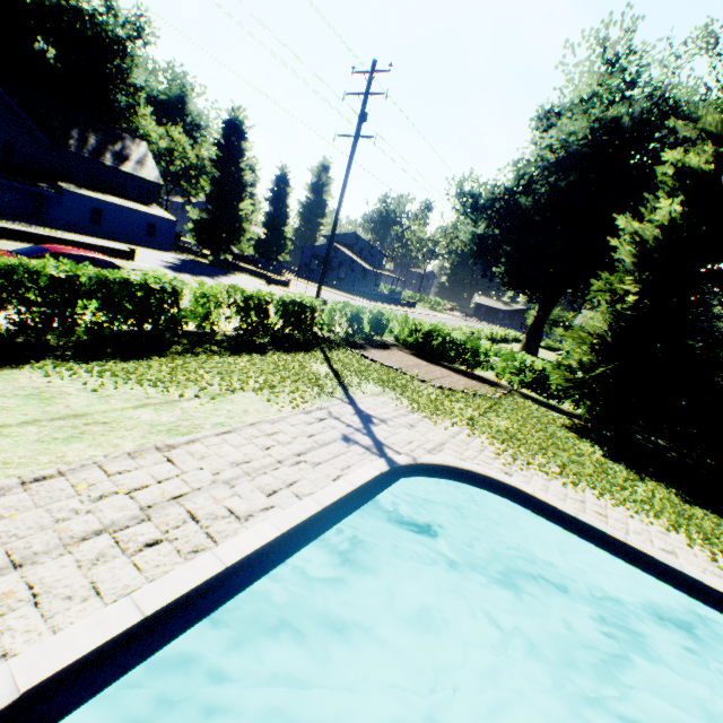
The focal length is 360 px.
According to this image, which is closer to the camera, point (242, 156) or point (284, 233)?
point (242, 156)

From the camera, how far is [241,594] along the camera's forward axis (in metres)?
4.39

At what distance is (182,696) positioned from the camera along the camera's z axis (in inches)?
163

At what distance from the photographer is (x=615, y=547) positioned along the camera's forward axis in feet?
22.3

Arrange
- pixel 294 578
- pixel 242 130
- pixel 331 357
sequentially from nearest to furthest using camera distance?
pixel 294 578, pixel 331 357, pixel 242 130

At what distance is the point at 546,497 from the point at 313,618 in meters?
5.15

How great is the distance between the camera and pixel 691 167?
37.4ft

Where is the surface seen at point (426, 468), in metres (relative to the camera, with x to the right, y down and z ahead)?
(1.38, 2.27, 7.70)

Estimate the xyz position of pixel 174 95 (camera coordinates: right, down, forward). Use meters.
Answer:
(-33.84, -48.16, 65.44)

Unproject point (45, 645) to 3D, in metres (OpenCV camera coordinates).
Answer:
(-2.43, 2.19, 2.79)

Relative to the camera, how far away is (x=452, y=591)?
8344 millimetres

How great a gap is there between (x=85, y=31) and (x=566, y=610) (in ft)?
236

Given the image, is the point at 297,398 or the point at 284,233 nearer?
the point at 297,398

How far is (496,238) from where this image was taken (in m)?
34.1

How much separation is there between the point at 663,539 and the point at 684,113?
106 ft

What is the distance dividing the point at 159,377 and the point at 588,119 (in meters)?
29.1

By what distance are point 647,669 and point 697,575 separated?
2.06 m

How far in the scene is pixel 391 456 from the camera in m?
7.35

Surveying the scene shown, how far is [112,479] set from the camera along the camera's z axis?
471 cm

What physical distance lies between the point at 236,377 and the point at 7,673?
705 cm

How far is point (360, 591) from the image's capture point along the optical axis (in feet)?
25.5

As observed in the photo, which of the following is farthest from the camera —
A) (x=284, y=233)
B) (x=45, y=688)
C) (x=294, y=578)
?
(x=284, y=233)

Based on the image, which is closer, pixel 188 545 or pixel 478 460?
pixel 188 545
